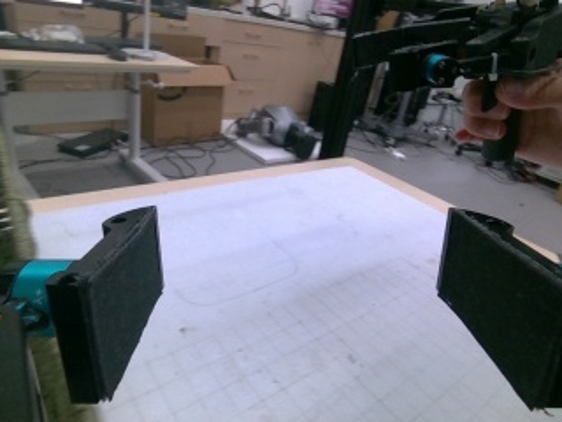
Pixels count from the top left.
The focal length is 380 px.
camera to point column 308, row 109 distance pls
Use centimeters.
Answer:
Close to 368 cm.
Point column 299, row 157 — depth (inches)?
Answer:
About 108 in from the camera.
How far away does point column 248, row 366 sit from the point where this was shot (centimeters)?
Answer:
It's about 30 cm away.
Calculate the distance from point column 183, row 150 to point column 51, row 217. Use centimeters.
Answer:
Estimated: 220 cm.
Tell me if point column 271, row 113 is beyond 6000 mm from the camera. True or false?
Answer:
false
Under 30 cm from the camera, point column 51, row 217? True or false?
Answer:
false
